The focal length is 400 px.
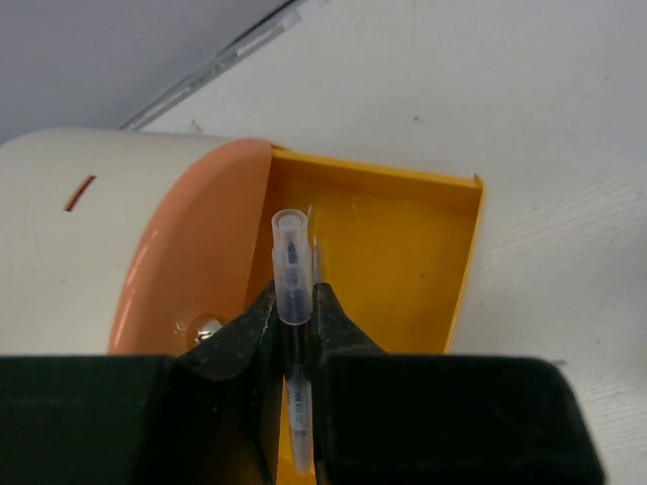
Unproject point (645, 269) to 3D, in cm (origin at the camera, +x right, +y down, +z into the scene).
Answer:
(25.0, 1.7, 29.8)

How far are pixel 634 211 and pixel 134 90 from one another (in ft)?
1.787

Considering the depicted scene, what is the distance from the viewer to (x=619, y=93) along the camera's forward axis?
31.4cm

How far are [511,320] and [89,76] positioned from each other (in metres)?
0.518

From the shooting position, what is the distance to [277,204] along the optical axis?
30.6cm

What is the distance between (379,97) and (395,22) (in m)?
0.077

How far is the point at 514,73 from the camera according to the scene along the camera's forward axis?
345mm

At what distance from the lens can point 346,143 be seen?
1.314 ft

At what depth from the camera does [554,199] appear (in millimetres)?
325

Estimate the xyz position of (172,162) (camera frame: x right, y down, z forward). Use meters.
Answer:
(-0.070, -0.041, 0.192)

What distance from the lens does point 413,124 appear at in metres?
0.376

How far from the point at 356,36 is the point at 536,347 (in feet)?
1.114

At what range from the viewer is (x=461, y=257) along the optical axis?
259 millimetres

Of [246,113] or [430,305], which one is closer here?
[430,305]

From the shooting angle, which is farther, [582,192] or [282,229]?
[582,192]

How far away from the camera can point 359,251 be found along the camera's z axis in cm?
28.4

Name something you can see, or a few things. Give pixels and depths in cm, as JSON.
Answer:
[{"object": "slim pen", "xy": [289, 253], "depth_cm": 10.8}]

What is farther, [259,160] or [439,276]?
[439,276]
